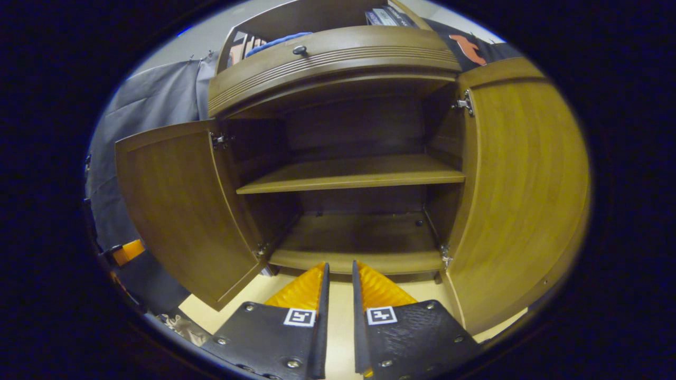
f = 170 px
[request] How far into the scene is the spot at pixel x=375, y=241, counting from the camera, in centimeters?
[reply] Approximately 52.3 centimeters.
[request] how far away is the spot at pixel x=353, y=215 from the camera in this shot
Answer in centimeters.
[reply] I'd say 70.3 centimeters.
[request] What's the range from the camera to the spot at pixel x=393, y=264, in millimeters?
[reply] It's about 408 millimeters away.
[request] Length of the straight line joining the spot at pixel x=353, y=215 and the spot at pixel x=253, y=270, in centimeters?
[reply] It's about 45.9 centimeters.
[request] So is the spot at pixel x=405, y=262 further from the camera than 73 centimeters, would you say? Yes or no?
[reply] No.
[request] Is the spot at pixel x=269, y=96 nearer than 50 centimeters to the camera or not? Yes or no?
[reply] Yes.
